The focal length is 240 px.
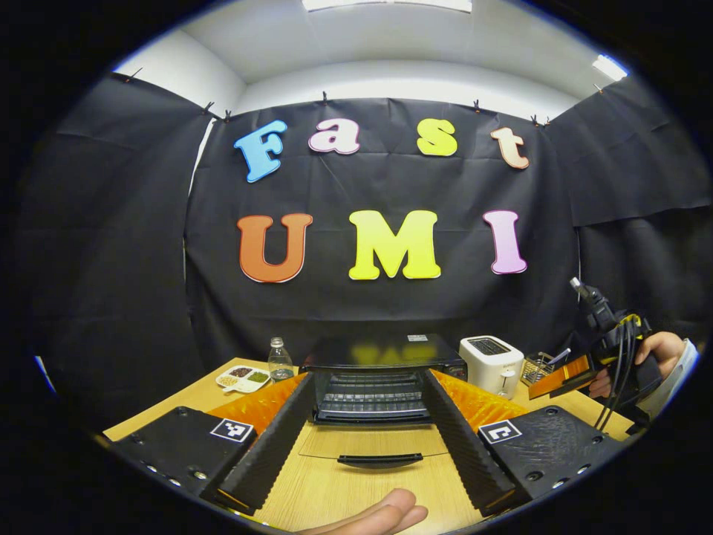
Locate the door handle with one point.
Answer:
(379, 461)

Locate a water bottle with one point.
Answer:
(279, 360)

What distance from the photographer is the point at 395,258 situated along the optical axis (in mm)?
861

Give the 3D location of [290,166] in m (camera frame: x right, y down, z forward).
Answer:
(-0.289, -0.489, 0.912)

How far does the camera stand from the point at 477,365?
17.21 inches

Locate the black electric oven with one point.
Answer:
(377,375)

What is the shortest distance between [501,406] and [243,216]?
1010 millimetres

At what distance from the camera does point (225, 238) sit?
33.74 inches

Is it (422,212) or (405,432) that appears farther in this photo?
(422,212)

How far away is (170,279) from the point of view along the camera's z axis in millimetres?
727

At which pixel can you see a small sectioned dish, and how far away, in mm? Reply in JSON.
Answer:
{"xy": [242, 377], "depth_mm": 591}

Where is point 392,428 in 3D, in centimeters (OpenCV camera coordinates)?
(6.9, 38.7, 39.1)

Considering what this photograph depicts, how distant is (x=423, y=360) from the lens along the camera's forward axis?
1.339 feet

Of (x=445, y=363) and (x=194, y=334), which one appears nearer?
(x=445, y=363)

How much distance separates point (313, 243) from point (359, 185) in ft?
1.053

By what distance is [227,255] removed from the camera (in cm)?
85.4

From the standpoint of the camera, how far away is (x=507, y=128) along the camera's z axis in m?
0.802

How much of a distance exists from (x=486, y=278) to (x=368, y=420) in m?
0.707

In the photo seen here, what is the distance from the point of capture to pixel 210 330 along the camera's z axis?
2.744 feet

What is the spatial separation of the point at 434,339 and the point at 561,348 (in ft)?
2.311
